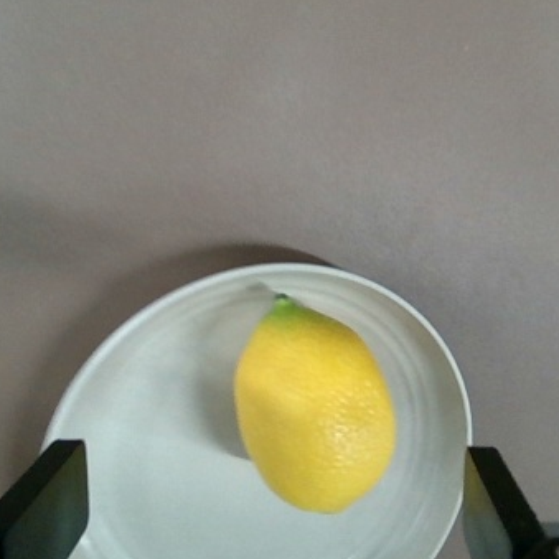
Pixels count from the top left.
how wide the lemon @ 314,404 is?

3 inches

